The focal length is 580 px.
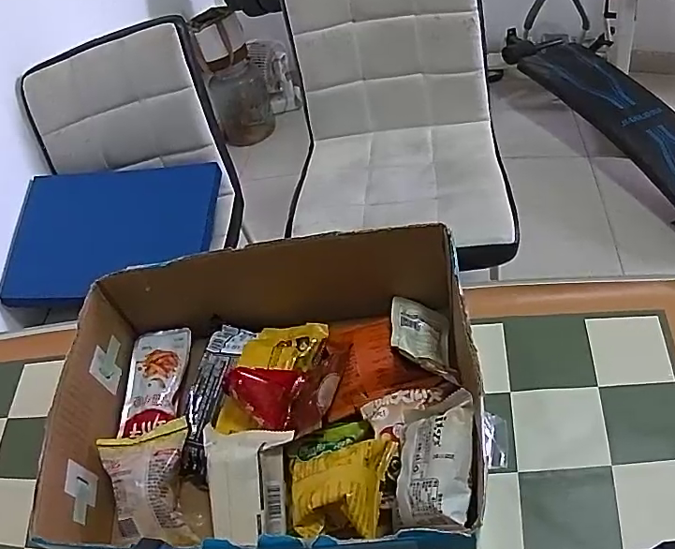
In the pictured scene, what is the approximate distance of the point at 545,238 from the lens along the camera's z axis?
4.713 feet

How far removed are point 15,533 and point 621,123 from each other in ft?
5.34

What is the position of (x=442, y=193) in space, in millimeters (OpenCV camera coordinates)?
(187, -150, 1038)

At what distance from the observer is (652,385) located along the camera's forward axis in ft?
1.42

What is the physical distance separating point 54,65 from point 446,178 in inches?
31.56

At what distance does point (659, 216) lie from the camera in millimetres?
1418

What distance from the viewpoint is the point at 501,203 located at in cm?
98.8

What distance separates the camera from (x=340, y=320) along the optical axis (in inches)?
20.95

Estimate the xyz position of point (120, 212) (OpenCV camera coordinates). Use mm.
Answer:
(-416, -130, 1049)

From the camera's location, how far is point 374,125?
120.7cm

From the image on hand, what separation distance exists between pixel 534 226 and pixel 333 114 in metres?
0.63

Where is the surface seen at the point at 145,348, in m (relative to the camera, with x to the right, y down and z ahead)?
(-0.192, 0.067, 0.549)

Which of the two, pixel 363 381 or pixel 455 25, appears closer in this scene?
pixel 363 381

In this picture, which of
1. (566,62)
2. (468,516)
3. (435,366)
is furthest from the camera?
(566,62)

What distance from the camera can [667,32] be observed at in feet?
5.83

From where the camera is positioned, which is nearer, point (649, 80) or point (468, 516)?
point (468, 516)

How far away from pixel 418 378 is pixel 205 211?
2.375 feet

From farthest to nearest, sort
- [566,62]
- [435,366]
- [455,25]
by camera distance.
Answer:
[566,62]
[455,25]
[435,366]

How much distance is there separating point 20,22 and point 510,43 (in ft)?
5.07

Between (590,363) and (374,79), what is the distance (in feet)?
2.74

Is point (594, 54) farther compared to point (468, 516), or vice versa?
point (594, 54)

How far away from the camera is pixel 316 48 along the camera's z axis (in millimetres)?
1095

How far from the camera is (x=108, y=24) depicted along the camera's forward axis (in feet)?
4.33
